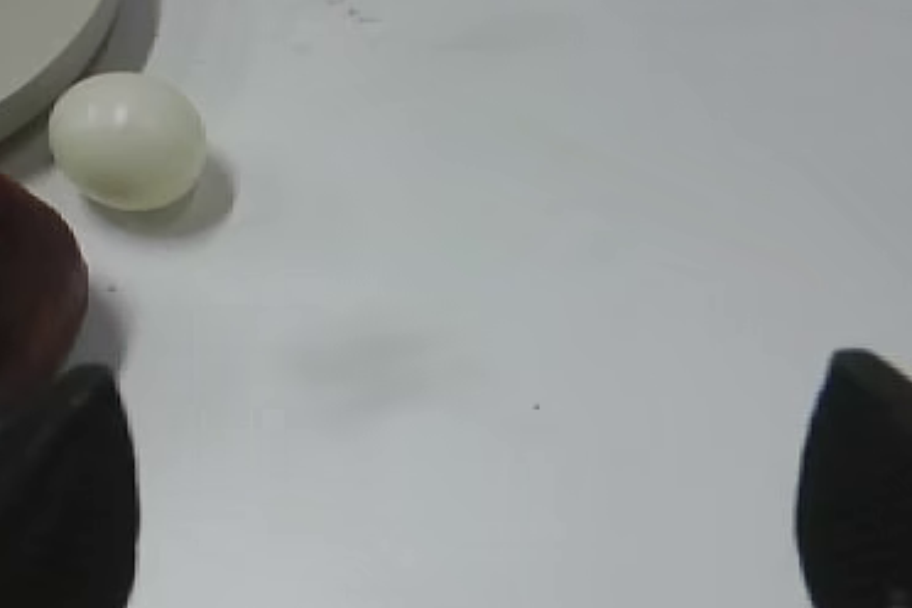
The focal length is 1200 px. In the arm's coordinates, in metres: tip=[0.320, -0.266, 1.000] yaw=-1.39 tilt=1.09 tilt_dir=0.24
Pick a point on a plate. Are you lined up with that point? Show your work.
Plate: at (67, 30)
Where the gripper would land if lowered vertically: below the picture
Offset right in the picture ≈ -0.165 m
Offset up in the picture ≈ 0.276 m
Picture right, in the arm's axes = (cos(yaw), sin(yaw)) = (cos(-1.39), sin(-1.39)) = (0.180, -0.984)
Picture up, in the arm's axes = (-sin(yaw), cos(yaw)) = (0.984, 0.180)
Move = offset right * picture right + offset up * picture up = -0.165 * (0.180, -0.984) + 0.276 * (0.984, 0.180) = (0.242, 0.212) m
New position = tip + move = (0.320, -0.266) + (0.242, 0.212) = (0.562, -0.054) m
Length of the move = sqrt(0.242^2 + 0.212^2) = 0.322 m
Lined up (within 0.02 m)? 0.322 >= 0.02, so no
